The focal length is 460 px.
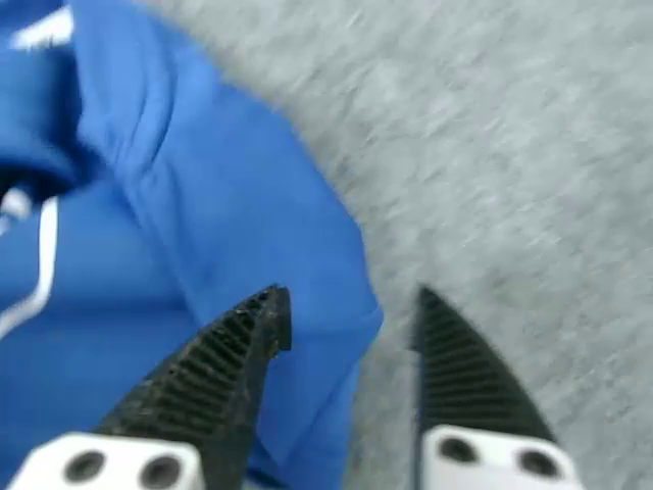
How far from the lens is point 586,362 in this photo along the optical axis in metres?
0.186

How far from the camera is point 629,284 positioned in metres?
0.179

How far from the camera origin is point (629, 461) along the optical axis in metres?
0.193

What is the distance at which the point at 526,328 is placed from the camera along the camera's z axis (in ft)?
0.601

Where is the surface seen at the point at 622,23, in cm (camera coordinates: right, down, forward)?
(10.7, -7.6, 16.3)

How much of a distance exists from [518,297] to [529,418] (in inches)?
4.17

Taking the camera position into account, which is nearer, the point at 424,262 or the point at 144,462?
the point at 144,462

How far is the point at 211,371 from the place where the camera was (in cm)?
9.6

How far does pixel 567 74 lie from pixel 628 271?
78mm

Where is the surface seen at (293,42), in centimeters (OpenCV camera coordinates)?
(-1.0, -6.9, 16.5)

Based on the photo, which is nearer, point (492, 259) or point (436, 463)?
point (436, 463)

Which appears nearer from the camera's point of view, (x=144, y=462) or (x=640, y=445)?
(x=144, y=462)

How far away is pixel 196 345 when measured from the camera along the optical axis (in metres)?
0.102

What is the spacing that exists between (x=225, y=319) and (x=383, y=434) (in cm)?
11.1

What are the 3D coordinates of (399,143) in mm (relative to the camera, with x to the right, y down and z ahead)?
(29, -35, 171)

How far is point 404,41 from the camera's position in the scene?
16.5 cm

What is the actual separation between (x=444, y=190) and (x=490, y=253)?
3.0cm

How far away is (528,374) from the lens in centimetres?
18.6

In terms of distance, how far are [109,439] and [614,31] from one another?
195 millimetres

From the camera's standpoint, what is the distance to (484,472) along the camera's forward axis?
0.232 ft

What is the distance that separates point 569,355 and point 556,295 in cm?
2.6
